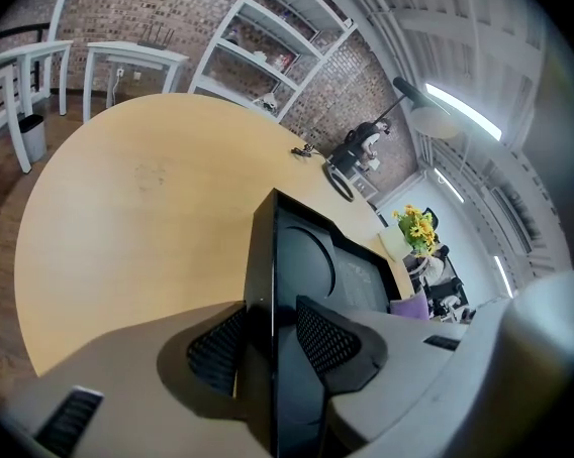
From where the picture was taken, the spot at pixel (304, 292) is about 14 cm away.
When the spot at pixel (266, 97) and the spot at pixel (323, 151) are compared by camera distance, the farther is the spot at pixel (323, 151).
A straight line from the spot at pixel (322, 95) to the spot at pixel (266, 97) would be 104 cm long.
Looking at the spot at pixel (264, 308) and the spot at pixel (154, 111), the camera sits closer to the spot at pixel (264, 308).
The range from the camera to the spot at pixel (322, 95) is 178 cm.
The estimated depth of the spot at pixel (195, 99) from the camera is 30 cm.
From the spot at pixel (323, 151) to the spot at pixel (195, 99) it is 278 cm.
